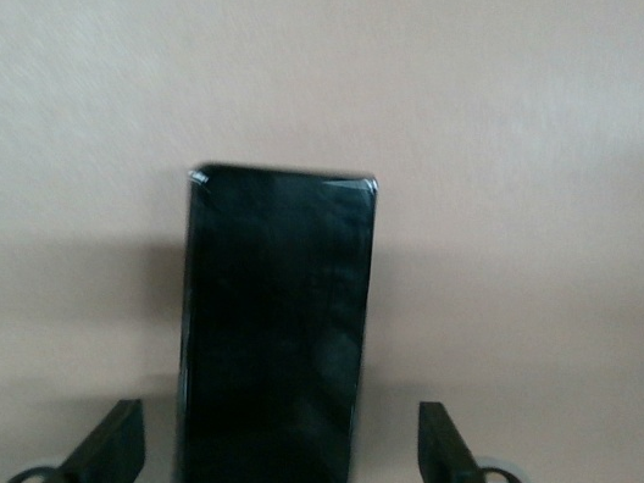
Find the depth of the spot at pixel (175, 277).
Around 6.9 in.
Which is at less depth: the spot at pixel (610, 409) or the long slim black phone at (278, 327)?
The long slim black phone at (278, 327).
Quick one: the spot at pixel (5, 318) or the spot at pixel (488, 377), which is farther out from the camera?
The spot at pixel (488, 377).
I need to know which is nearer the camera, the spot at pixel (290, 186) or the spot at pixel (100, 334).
The spot at pixel (290, 186).
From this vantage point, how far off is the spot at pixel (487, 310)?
Around 8.5 in.
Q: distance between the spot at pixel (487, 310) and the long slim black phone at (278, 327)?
Around 4.5 in.
